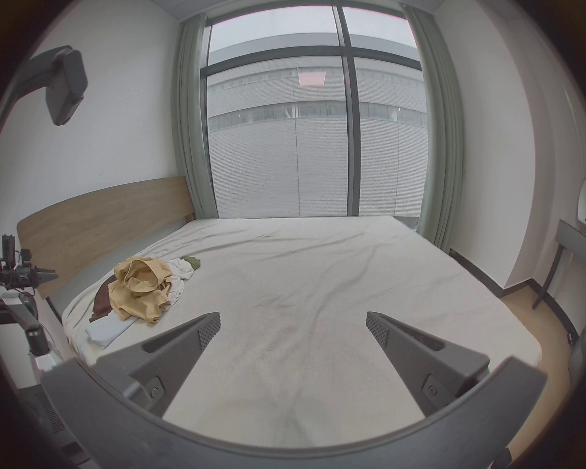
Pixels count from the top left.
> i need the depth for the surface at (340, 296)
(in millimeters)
476
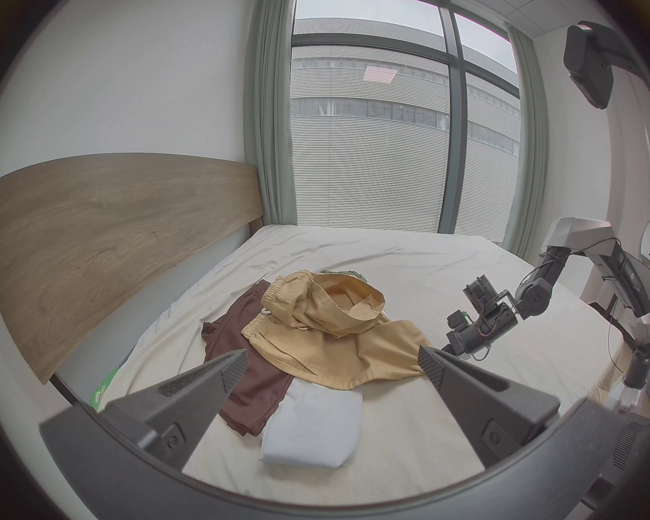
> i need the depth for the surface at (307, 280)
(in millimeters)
418
